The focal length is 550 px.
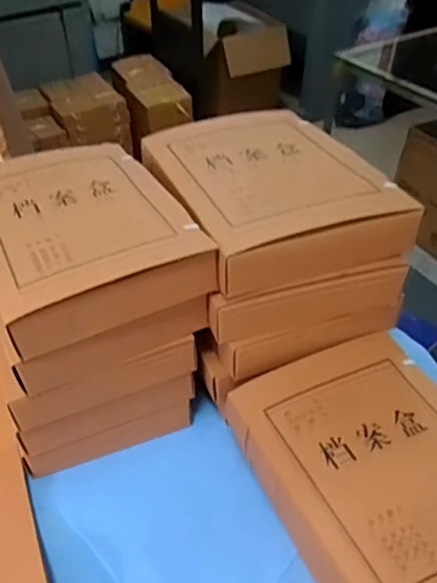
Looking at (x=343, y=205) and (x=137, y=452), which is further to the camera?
(x=137, y=452)

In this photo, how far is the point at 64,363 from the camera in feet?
1.81

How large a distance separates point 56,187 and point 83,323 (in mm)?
210

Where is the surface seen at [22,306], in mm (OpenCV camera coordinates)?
(-184, 15, 505)

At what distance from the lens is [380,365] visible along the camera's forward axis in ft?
2.18

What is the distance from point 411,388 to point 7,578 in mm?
502

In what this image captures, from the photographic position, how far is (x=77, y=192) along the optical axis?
66.4 centimetres

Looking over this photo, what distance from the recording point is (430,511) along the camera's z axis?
52.9 centimetres

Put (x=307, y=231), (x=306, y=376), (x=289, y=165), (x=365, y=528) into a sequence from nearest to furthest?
(x=365, y=528)
(x=307, y=231)
(x=306, y=376)
(x=289, y=165)

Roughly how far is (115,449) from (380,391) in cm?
33.7

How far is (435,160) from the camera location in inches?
104.78

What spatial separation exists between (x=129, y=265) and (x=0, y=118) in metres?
1.49

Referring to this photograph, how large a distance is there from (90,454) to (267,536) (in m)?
0.25

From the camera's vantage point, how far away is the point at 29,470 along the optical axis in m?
0.63

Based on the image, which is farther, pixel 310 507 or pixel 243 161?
pixel 243 161

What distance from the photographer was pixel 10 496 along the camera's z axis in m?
0.60

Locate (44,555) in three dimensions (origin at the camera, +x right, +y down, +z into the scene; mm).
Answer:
(-200, 303, 568)

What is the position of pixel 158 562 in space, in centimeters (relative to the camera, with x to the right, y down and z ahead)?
(-6.8, 31.5, 58.6)

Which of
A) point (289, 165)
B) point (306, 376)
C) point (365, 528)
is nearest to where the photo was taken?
point (365, 528)

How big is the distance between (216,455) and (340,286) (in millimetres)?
257

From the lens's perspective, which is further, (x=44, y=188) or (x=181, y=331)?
(x=44, y=188)

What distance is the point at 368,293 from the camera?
0.66 m

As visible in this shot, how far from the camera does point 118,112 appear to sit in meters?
2.75
